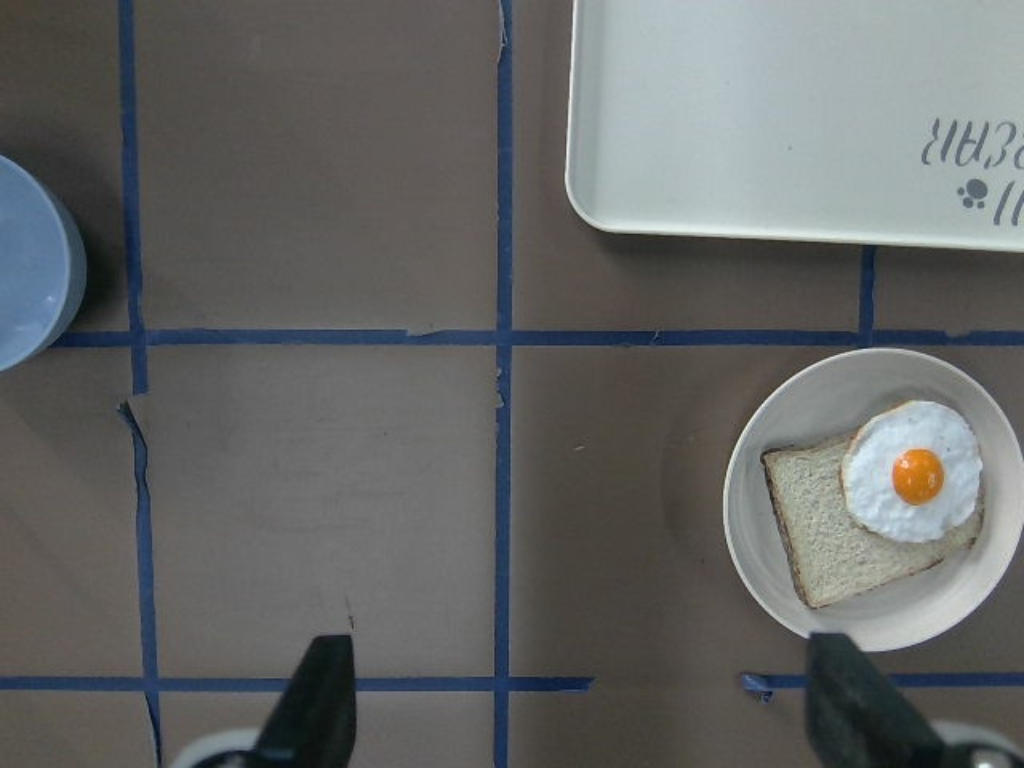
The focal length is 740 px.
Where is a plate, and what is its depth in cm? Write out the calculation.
Pixel: (834, 396)
Endpoints: (873, 349), (873, 650)
Size in the image = 650 - 349 = 301 px
Physical size ≈ 19.8 cm
Distance from the camera = focal length * physical size / size in the image = 740 * 19.8 / 301 = 48.7 cm
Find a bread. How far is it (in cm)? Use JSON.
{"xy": [837, 559], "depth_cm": 48.7}
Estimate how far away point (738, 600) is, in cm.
50.9
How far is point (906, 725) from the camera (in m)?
0.111
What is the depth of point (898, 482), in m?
0.472
